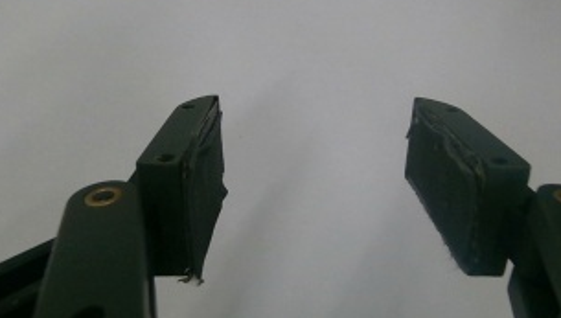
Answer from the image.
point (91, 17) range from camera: 182 millimetres
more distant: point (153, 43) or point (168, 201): point (153, 43)
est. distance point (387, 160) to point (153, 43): 121 millimetres
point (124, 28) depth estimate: 183 millimetres
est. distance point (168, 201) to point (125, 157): 99 millimetres
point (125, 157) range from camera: 168 millimetres
